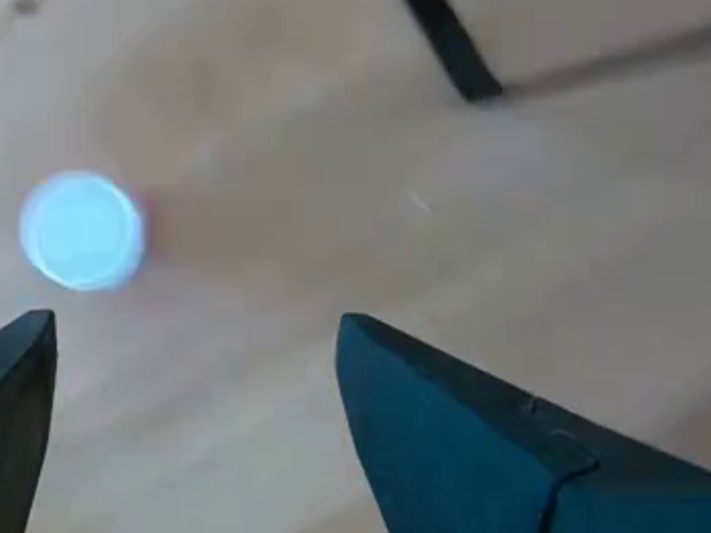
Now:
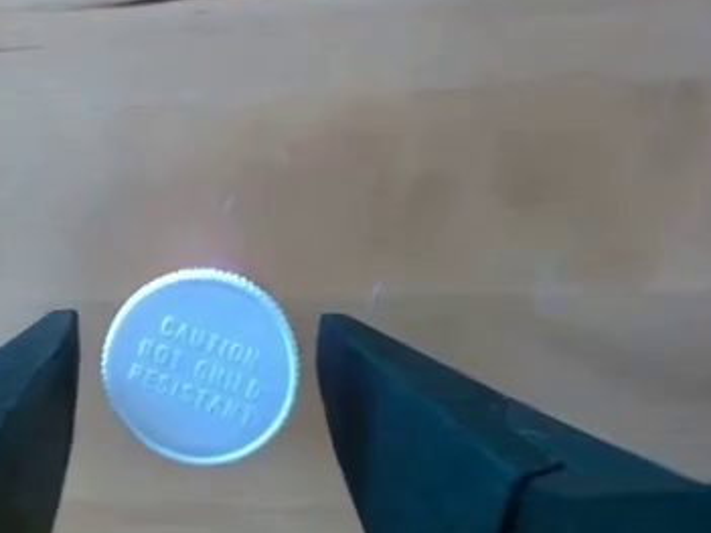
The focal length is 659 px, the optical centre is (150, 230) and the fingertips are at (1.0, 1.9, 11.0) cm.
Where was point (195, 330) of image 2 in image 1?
[73, 220]
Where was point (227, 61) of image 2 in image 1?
[43, 61]
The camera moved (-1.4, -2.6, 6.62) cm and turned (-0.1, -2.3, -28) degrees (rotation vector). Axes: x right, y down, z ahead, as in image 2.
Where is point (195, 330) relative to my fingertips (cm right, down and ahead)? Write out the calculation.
In image 1: (73, 220)
Lens distortion: small
Without the rotation = (73, 220) rotated by (0.1, 2.3, 28) degrees = (113, 190)
Disparity in y = 190 - 330 = -140 px
Pixels from centre = 190 - 230 = -40 px
Depth = (focal length * move down - pixels from centre * move ahead) / disparity = (659 * (-2.6) - (-40) * 6.62) / (-140) = (-1713.4 - (-264.8)) / (-140) = -1448.6 / (-140) = 10.3 cm
Right of the camera = (x - centre x) * depth / focal length = (195 - 150) * 10.3 / 659 = 0.7 cm
Down from the camera = (y - centre y) * depth / focal length = (330 - 230) * 10.3 / 659 = 1.6 cm
Offset = (right, down, depth) - fingertips = (0.7, 1.6, 10.3) - (1.0, 1.9, 11.0) = (-0.3, -0.3, -0.7) cm
If I closed now, would that point be between the fingertips? yes
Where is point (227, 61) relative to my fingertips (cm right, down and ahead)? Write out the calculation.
In image 1: (43, 61)
Lens distortion: small
Without the rotation = (43, 61) rotated by (0.1, 2.3, 28) degrees = (161, 36)
Disparity in x = 161 - 227 = -66 px
Pixels from centre = 161 - 150 = 11 px
Depth = (focal length * move right - pixels from centre * move ahead) / disparity = (659 * (-1.4) - 11 * 6.62) / (-66) = (-922.6 - 72.82) / (-66) = -995.42 / (-66) = 15.1 cm
Right of the camera = (x - centre x) * depth / focal length = (227 - 150) * 15.1 / 659 = 1.8 cm
Down from the camera = (y - centre y) * depth / focal length = (61 - 230) * 15.1 / 659 = -3.9 cm
Offset = (right, down, depth) - fingertips = (1.8, -3.9, 15.1) - (1.0, 1.9, 11.0) = (0.8, -5.8, 4.1) cm
If I closed now, would that point be between the fingertips? no
